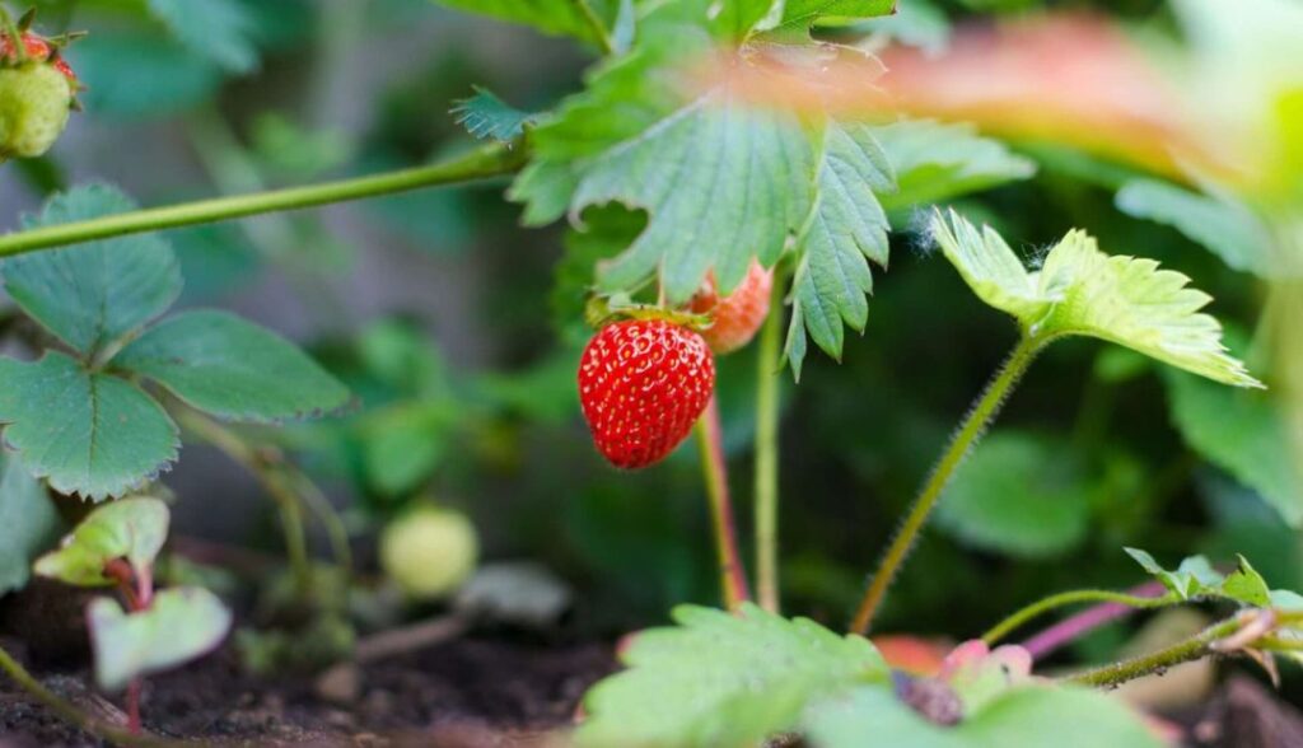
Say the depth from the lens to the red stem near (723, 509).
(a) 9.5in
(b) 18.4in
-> a
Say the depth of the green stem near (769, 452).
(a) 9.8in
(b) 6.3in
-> a
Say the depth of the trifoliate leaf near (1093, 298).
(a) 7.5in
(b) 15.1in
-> a
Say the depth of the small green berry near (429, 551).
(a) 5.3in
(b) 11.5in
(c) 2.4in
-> b
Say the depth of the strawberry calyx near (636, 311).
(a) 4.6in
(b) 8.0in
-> b
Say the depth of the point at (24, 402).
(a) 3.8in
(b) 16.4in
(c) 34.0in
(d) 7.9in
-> d
